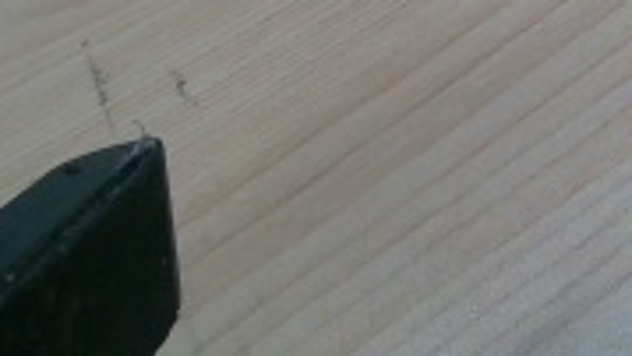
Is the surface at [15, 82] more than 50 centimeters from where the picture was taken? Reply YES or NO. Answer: NO
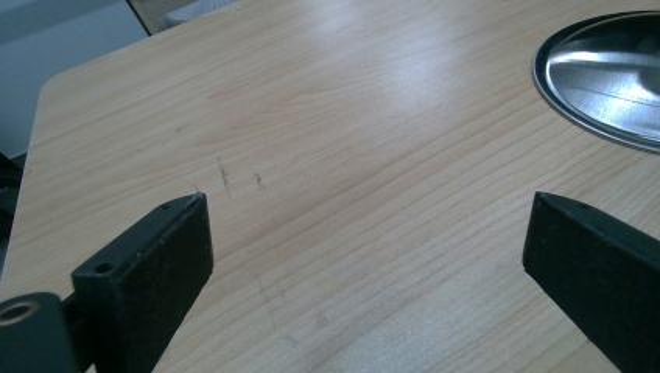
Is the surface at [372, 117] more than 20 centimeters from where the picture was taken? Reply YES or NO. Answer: YES
